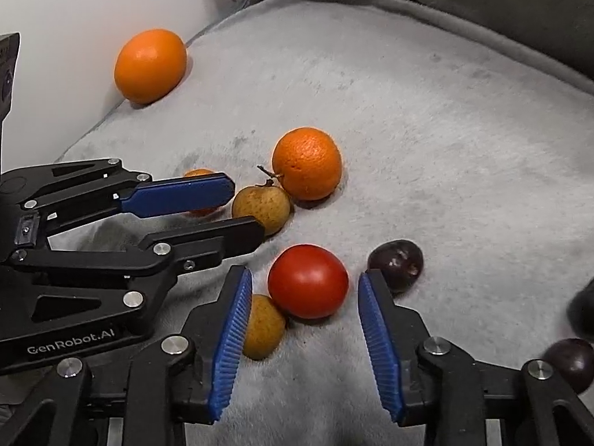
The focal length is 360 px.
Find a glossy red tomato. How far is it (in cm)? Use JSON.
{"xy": [306, 282], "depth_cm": 13.5}
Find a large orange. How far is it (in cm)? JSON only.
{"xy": [152, 61], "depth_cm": 28.1}
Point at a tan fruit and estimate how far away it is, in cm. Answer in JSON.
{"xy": [264, 324], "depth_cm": 13.5}
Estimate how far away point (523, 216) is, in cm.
14.1
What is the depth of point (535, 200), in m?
0.143
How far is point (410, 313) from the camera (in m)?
0.093
